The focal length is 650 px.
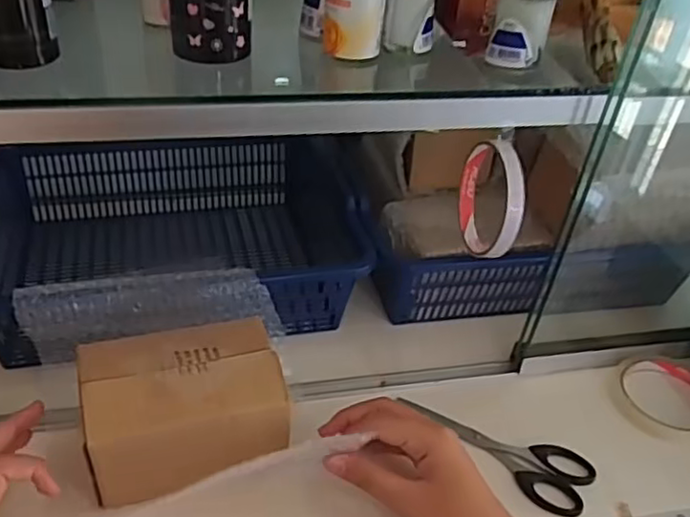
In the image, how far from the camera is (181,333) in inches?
17.44

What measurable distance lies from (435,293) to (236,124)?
23.8 centimetres

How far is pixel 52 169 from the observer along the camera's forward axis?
0.686 meters

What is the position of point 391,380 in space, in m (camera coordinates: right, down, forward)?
(0.040, 0.107, 0.559)

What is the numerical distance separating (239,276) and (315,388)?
0.113 m

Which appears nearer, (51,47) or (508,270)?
(51,47)

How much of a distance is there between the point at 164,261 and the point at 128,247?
47 millimetres

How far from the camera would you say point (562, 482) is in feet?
1.561

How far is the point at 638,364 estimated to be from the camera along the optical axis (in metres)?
0.588

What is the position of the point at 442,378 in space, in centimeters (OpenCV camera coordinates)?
(8.3, 10.4, 55.9)

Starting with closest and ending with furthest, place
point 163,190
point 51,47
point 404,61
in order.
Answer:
point 51,47
point 404,61
point 163,190

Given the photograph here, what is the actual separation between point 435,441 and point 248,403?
0.122m

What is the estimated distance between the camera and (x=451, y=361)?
584 mm

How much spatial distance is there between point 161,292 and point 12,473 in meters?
0.174

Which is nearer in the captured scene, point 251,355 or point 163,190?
point 251,355

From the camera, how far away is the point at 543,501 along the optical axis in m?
0.468

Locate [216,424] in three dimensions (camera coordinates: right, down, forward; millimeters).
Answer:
(-82, 106, 404)

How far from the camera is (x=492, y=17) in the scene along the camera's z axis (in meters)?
0.455

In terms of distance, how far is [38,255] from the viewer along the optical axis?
64.6 centimetres

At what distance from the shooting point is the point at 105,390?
1.319 feet

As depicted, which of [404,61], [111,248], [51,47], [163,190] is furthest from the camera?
[163,190]

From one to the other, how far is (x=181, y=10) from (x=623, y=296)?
0.483 meters

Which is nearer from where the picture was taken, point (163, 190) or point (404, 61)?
point (404, 61)
